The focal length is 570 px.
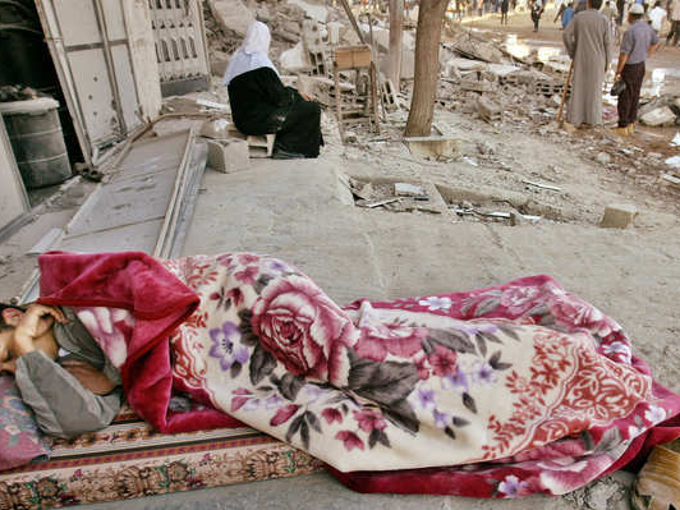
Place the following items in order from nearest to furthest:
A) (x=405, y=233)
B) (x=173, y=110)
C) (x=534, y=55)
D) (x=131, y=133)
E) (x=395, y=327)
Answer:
(x=395, y=327) < (x=405, y=233) < (x=131, y=133) < (x=173, y=110) < (x=534, y=55)

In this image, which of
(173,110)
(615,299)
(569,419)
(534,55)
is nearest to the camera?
(569,419)

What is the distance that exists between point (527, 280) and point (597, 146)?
6673mm

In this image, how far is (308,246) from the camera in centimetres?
391

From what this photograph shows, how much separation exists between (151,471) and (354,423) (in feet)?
2.18

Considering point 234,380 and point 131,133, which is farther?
point 131,133

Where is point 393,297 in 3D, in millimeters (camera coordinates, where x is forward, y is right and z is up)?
(3313, 311, -248)

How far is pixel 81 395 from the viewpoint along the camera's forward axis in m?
1.86

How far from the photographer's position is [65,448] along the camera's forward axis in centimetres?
187

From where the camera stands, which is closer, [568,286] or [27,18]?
[568,286]

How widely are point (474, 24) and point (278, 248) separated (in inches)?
1173

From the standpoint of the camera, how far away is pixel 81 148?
5.96m

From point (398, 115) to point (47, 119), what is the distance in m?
5.52

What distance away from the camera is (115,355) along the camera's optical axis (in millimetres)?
1966

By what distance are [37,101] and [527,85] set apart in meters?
9.64

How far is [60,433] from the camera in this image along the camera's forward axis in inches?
73.4

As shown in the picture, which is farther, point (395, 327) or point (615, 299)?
point (615, 299)

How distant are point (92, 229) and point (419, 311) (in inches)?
111

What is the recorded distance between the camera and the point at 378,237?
4199 mm

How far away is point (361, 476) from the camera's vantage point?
1.81 meters

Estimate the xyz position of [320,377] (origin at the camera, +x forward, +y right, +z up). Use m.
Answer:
(1.94, -0.07, -0.42)

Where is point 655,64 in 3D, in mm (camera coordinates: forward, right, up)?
(15369, 8544, 5151)

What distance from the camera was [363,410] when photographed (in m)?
1.87
